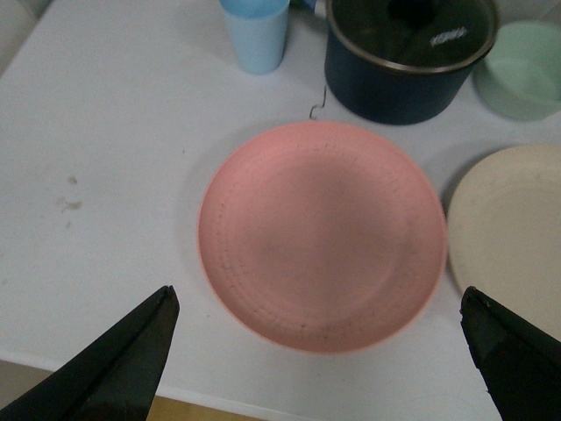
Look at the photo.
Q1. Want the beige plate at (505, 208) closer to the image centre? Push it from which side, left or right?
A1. right

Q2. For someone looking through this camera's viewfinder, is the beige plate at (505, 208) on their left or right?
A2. right

